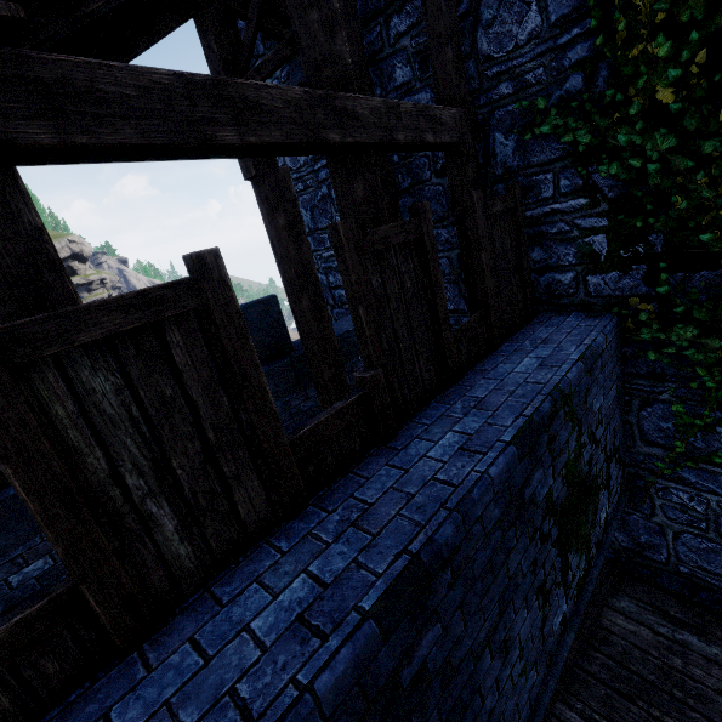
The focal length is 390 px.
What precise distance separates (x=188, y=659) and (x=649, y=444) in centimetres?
547

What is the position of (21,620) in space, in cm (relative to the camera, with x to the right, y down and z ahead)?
(-139, 107, 162)

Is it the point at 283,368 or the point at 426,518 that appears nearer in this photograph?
the point at 426,518

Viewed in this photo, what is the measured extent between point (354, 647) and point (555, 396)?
2.44 m

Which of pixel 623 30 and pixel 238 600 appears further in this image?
pixel 623 30

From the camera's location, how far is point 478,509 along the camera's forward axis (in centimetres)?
237

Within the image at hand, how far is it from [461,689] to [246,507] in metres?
1.73

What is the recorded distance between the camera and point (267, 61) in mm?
3678

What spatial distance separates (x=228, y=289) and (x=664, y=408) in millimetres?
5128

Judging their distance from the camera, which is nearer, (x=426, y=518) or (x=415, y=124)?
(x=426, y=518)

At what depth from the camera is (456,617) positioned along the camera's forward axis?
226 centimetres

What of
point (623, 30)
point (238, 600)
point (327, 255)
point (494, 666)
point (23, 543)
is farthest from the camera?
point (327, 255)

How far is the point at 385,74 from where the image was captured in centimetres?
570

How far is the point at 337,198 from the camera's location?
3.64m

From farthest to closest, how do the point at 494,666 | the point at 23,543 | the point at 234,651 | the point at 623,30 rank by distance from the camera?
1. the point at 23,543
2. the point at 623,30
3. the point at 494,666
4. the point at 234,651

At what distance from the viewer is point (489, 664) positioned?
2.61 meters

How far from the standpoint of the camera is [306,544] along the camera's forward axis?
2.28 metres

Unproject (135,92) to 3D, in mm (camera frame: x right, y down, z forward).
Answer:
(-1140, -1356, 2002)

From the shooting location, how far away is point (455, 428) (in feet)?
9.99

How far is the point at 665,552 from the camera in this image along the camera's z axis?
208 inches

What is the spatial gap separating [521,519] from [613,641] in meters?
3.74

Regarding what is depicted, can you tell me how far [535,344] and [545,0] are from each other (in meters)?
3.54

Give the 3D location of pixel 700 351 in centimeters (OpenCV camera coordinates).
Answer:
(364, -10, 407)
